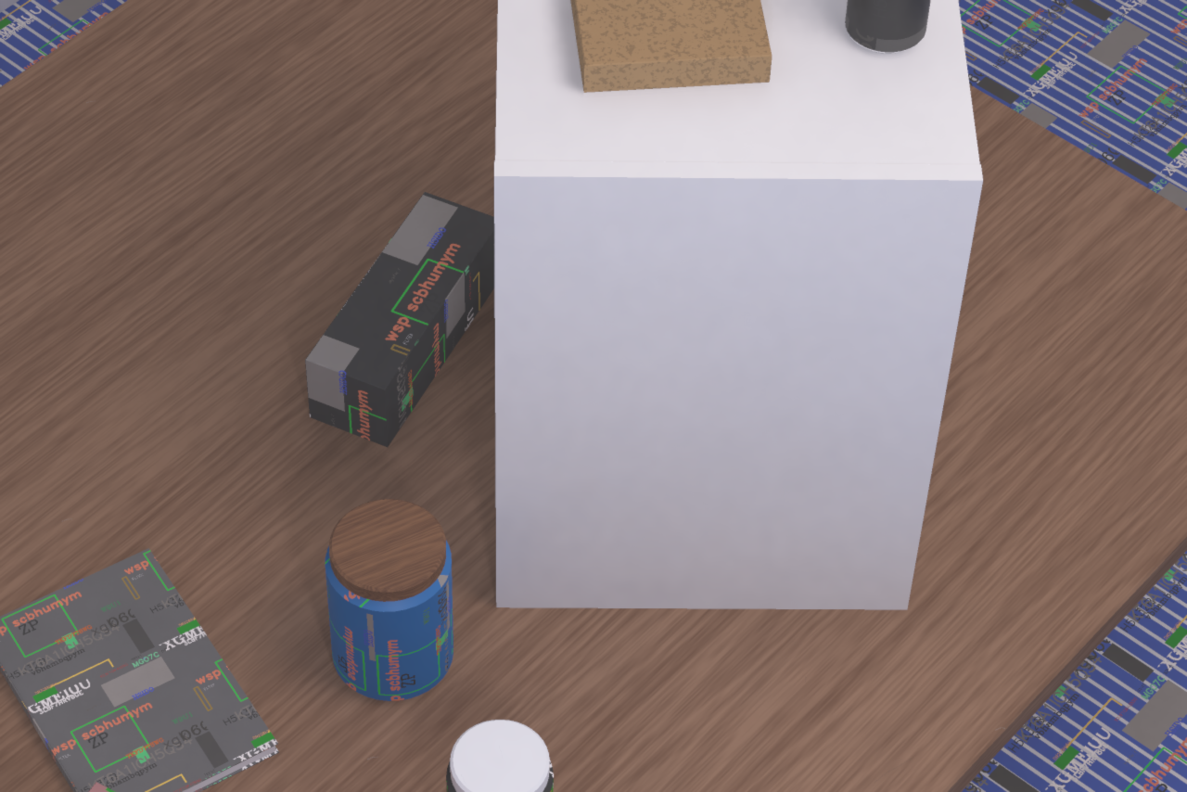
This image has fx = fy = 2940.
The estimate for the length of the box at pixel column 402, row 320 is 0.2 m.
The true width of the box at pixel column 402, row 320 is 0.1 m.
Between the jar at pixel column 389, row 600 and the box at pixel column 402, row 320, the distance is 0.3 m.
